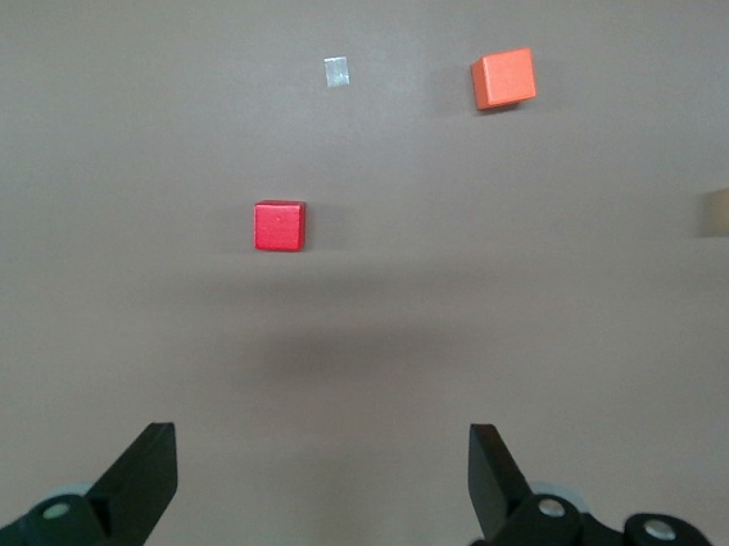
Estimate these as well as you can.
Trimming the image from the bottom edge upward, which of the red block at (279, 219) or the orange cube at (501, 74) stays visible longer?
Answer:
the orange cube
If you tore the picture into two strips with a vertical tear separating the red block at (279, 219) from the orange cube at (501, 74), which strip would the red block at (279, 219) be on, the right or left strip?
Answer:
left
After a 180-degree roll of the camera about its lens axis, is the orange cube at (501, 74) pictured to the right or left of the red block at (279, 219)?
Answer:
left
